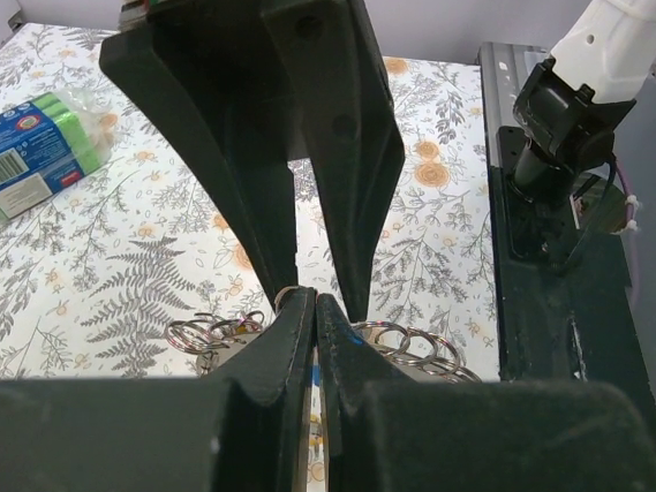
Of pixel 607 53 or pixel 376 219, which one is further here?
pixel 607 53

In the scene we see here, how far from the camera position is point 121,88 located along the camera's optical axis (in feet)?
0.460

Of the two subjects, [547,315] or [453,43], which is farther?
[453,43]

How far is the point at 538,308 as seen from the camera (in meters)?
0.425

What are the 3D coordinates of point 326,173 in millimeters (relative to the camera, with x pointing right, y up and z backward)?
(0, 24, -152)

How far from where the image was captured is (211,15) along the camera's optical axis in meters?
0.133

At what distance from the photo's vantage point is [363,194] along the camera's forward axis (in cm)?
16.4

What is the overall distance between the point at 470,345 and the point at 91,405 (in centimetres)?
40.3

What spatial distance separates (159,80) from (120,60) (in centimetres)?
1.2

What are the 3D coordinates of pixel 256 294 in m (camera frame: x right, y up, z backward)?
(-0.067, -0.046, -0.426)

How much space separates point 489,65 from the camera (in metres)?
0.652

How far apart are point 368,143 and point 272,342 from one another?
0.095m

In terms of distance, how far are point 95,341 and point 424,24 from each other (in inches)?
23.68

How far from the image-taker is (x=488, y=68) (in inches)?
25.46

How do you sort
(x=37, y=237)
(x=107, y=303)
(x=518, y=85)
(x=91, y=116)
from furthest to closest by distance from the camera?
(x=518, y=85), (x=91, y=116), (x=37, y=237), (x=107, y=303)

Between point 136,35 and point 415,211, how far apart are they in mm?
389

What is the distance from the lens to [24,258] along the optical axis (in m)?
0.443

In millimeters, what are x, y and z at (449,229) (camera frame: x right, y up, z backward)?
(126, 17, -475)

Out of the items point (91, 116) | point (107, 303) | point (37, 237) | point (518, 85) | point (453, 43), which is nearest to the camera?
point (107, 303)

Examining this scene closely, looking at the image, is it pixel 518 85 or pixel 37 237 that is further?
pixel 518 85

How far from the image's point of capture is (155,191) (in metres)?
0.499

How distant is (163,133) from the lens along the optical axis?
0.503ft
